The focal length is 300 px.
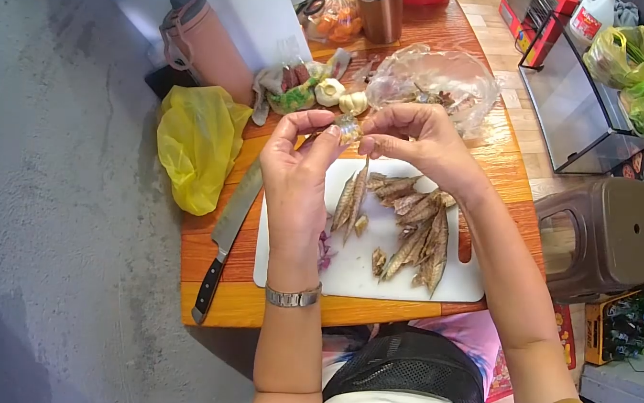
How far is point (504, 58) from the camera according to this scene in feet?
3.952

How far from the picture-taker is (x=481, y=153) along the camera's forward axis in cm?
39.1

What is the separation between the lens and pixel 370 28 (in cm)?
47.0

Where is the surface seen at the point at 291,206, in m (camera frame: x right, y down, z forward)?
(-0.028, 0.004, 0.263)

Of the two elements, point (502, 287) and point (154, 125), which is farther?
point (154, 125)

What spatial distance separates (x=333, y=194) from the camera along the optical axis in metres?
0.422

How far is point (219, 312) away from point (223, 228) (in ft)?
0.433

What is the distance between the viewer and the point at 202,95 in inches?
14.84

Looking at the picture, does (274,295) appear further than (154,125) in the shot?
No

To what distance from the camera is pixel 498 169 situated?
0.377 m

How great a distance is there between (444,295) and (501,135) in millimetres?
262

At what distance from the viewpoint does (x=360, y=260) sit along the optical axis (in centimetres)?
39.1

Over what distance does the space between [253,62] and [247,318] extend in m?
0.420

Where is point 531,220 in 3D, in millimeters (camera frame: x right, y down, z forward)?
(297, 24, 342)

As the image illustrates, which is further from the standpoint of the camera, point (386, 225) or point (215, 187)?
point (215, 187)

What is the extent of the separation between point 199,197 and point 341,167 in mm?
228

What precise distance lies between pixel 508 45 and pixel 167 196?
1695 mm

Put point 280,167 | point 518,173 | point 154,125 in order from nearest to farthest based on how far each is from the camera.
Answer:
1. point 280,167
2. point 518,173
3. point 154,125

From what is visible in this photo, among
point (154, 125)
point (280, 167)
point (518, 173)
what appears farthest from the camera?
point (154, 125)

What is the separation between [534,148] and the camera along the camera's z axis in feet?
3.403

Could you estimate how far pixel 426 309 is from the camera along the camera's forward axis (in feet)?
1.156

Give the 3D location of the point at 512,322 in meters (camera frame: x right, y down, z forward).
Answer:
(0.220, 0.143, 0.271)

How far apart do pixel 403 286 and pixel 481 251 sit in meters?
0.114
